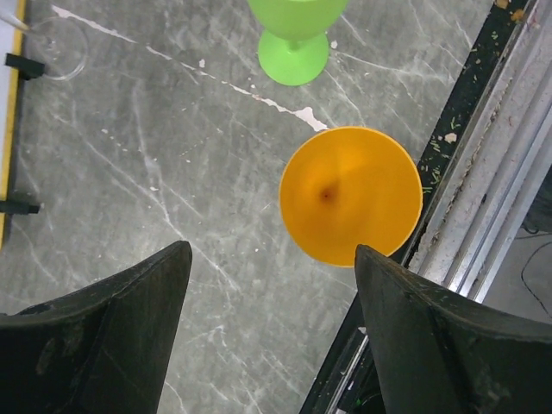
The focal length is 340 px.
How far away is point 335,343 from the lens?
1.203 ft

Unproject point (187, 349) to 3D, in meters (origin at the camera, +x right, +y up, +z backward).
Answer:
(-0.097, -0.155, -0.371)

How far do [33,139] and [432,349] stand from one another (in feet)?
1.425

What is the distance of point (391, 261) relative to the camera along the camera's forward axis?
0.394ft

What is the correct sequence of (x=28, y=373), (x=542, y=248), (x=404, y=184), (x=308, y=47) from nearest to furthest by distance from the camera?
1. (x=28, y=373)
2. (x=404, y=184)
3. (x=308, y=47)
4. (x=542, y=248)

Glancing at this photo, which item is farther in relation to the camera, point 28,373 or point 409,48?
point 409,48

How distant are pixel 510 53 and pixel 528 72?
0.089ft

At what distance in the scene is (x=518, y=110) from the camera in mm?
351

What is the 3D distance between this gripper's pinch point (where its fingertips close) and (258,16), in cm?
17.8

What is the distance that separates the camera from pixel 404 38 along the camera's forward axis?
13.89 inches

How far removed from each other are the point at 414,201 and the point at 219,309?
249 millimetres

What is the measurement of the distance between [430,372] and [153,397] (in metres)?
0.085

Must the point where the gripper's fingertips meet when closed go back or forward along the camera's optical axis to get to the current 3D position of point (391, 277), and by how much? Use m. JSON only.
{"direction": "back", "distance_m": 0.046}

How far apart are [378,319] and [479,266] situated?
30.3 cm

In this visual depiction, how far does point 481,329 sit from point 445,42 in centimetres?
37.8

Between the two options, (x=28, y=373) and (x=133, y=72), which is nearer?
(x=28, y=373)

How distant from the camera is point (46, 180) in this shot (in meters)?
0.369

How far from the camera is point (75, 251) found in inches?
14.59

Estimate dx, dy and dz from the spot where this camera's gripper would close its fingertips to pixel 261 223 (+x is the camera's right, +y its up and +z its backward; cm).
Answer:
(-1.6, 0.3, -21.5)

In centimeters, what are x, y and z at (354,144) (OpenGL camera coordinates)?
(5.2, 4.2, -22.1)

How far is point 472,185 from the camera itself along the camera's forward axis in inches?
13.98

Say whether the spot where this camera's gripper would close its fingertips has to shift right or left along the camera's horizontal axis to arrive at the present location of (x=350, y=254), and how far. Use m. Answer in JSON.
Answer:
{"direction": "right", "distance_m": 0.046}

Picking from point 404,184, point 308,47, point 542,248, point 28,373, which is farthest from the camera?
point 542,248

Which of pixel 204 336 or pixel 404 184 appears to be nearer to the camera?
pixel 404 184

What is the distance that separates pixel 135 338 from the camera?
0.094 metres

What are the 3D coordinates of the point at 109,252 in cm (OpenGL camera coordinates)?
(-18.3, -4.7, -37.0)

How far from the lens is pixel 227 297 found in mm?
368
